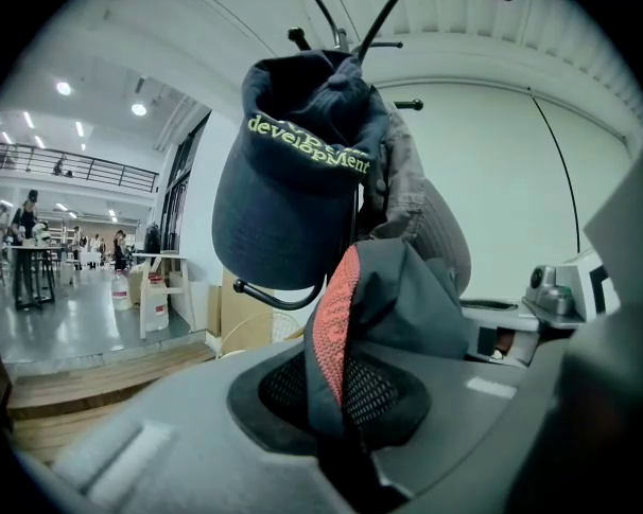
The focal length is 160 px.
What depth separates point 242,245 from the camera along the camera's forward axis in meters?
0.10

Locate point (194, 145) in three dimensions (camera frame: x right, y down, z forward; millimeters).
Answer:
(-3230, -2847, 2952)

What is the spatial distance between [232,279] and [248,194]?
1344 millimetres

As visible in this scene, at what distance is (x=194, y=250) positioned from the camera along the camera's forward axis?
1568mm

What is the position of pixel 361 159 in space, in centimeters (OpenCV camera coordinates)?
(2.6, -6.5, 9.5)

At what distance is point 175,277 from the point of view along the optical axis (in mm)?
1399

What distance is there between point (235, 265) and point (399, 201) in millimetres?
150

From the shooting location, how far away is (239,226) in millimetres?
103

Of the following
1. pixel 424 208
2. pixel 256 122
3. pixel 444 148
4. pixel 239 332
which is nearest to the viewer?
pixel 256 122

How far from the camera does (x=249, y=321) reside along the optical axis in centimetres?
110.7

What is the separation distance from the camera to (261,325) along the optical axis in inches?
41.87

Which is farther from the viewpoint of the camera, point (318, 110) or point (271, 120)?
point (318, 110)

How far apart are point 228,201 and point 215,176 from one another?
6.381 ft

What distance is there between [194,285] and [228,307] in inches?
18.78

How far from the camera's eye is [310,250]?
116 millimetres

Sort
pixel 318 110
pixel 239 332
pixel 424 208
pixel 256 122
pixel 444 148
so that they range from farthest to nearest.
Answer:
pixel 239 332, pixel 444 148, pixel 424 208, pixel 318 110, pixel 256 122

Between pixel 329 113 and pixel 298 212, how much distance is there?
0.09m

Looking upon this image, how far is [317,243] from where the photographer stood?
11.8 centimetres

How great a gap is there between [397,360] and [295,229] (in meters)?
0.10

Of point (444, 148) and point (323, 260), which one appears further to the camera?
point (444, 148)

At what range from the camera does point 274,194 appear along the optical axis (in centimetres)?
9.5

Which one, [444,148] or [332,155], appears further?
[444,148]

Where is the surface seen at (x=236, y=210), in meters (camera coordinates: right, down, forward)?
(-0.059, -0.032, 0.101)
